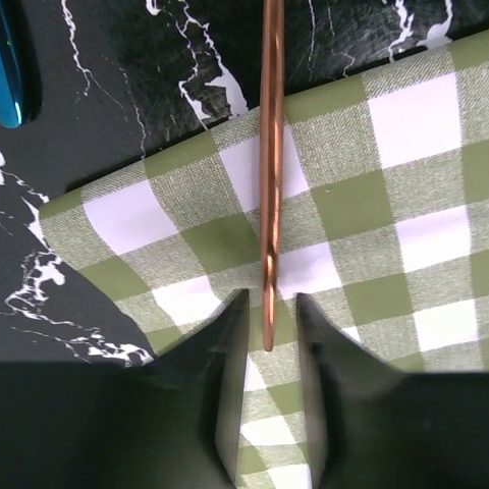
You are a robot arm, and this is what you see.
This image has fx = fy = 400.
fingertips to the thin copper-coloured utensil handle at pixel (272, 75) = 77 mm.
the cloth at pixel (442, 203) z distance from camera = 140 mm.
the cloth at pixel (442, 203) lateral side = Right.
